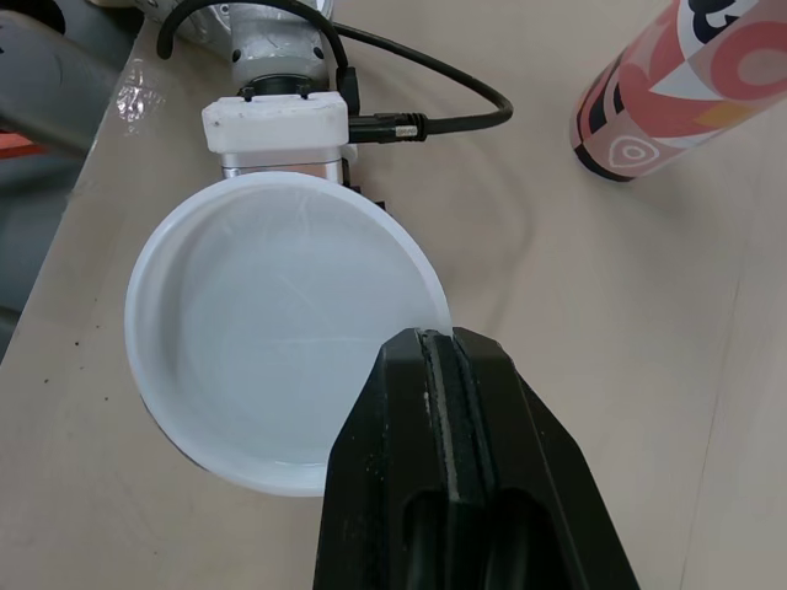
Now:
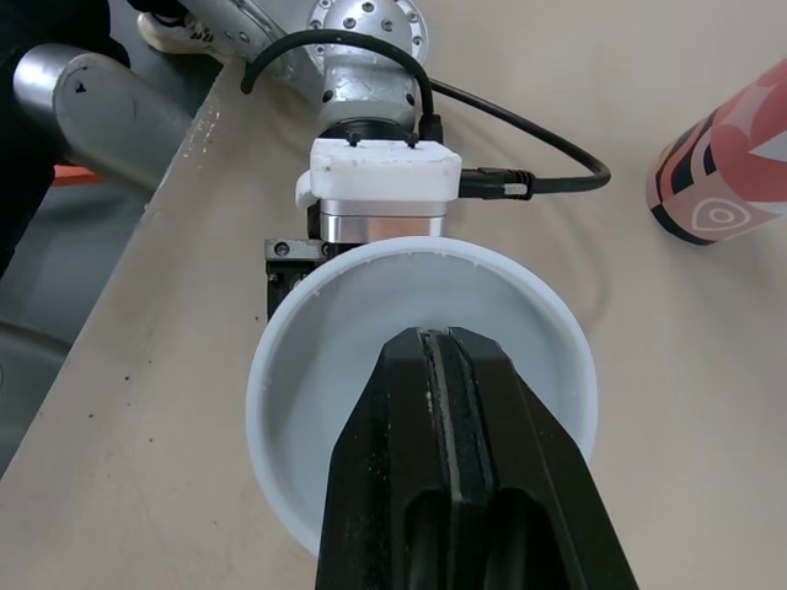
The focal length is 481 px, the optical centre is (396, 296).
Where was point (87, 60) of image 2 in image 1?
[1, 19]
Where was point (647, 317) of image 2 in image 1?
[570, 253]
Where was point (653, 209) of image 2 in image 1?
[576, 149]
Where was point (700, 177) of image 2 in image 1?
[611, 116]
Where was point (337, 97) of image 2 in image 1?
[245, 56]
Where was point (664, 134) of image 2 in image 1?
[586, 74]
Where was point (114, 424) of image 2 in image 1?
[70, 386]
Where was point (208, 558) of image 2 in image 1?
[171, 499]
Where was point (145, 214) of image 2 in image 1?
[78, 184]
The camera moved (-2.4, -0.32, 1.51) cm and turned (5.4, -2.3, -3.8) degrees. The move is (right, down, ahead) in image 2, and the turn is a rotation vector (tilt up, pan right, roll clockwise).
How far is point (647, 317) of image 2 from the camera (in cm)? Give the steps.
In image 1: (570, 253)
Lens distortion: small
Without the rotation = (570, 253) rotated by (-5.4, 2.3, 3.8) degrees = (593, 311)
Shift in x = 593 - 647 = -54 px
Pixels from centre = 593 - 396 = 197 px
Depth = (focal length * move right - pixels from centre * move ahead) / shift = (481 * (-2.4) - 197 * 1.51) / (-54) = (-1154.4 - 297.47) / (-54) = -1451.87 / (-54) = 26.9 cm
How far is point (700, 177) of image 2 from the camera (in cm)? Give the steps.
In image 1: (611, 116)
Lens distortion: small
Without the rotation = (611, 116) rotated by (-5.4, 2.3, 3.8) degrees = (638, 178)
Shift in x = 638 - 700 = -62 px
Pixels from centre = 638 - 396 = 242 px
Depth = (focal length * move right - pixels from centre * move ahead) / shift = (481 * (-2.4) - 242 * 1.51) / (-62) = (-1154.4 - 365.42) / (-62) = -1519.82 / (-62) = 24.5 cm
